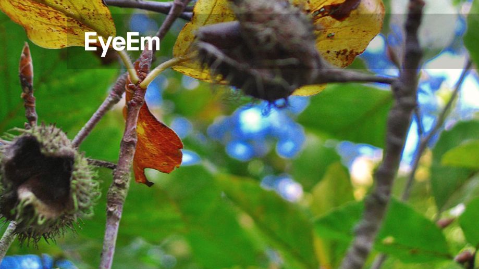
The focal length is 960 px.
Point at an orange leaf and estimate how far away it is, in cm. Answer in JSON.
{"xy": [155, 146], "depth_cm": 21.2}
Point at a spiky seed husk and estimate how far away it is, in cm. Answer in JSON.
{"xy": [262, 45], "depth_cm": 17.8}
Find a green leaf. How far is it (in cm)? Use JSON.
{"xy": [392, 232], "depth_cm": 29.0}
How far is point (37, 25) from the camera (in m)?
0.218
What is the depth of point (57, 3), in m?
0.212
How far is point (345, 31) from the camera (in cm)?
21.0
